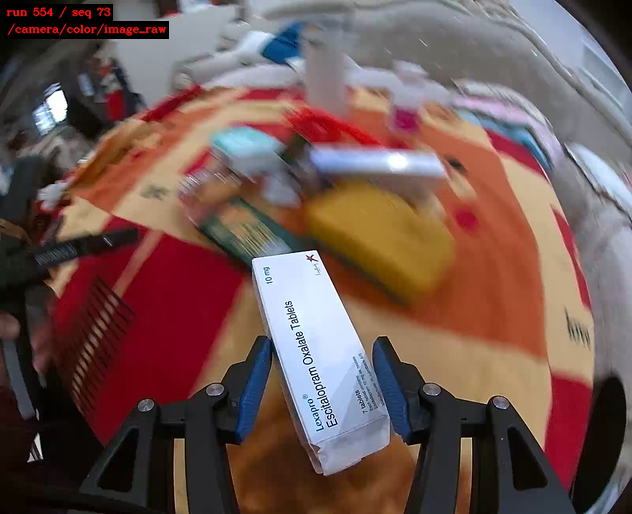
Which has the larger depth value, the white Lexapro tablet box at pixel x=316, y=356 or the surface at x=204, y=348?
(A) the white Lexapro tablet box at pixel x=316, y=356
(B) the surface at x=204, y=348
B
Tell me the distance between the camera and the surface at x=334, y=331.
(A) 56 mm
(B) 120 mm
B
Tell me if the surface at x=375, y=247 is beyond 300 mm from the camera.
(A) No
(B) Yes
A
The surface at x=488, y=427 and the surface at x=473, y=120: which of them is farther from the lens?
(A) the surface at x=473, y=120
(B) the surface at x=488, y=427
A
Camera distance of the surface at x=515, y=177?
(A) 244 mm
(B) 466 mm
A
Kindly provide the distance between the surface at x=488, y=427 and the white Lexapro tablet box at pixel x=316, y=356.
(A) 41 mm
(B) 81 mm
B
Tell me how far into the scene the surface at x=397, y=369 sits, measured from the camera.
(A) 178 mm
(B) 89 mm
B
